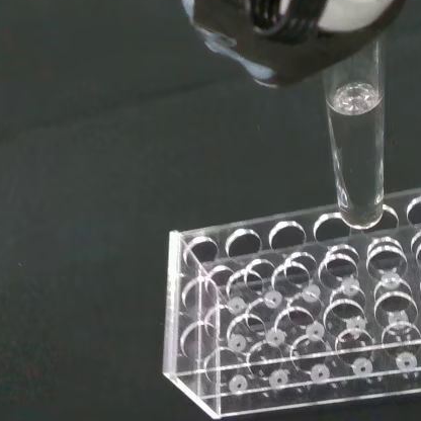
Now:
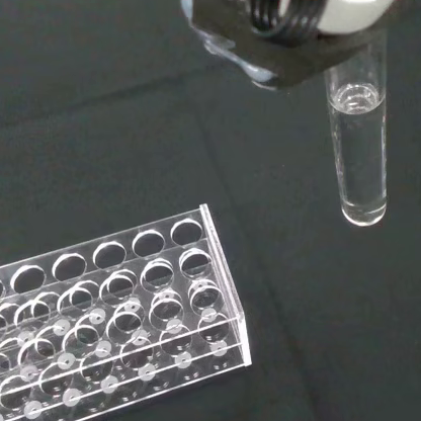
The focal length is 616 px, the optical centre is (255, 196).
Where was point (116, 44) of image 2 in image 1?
out of view
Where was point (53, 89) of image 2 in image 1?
[406, 24]
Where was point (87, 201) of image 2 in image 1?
out of view
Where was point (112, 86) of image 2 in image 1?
out of view
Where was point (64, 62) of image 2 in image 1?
out of view
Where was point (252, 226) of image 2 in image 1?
out of view
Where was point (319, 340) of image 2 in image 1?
out of view
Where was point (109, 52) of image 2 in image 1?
out of view
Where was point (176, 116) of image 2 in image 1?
out of view
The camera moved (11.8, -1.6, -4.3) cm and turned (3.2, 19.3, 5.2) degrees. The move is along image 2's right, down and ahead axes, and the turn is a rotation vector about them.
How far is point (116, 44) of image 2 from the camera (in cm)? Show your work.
Match in image 1: out of view, so can't triangulate
Depth by eye ≈ 58.9 cm
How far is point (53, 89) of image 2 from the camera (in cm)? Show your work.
Match in image 1: (406, 24)
Lens distortion: small
Corrected for the turn = (406, 24) rotated by (-3.2, -19.3, -5.2) degrees = (181, 61)
Shift in x = 181 - 53 = 128 px
Pixels from centre = 181 - 255 = -74 px
Depth = (focal length × move right - pixels from centre × move ahead) / shift = (616 × 11.8 - (-74) × (-4.3)) / 128 = (7268.8 - 318.2) / 128 = 6950.6 / 128 = 54.3 cm
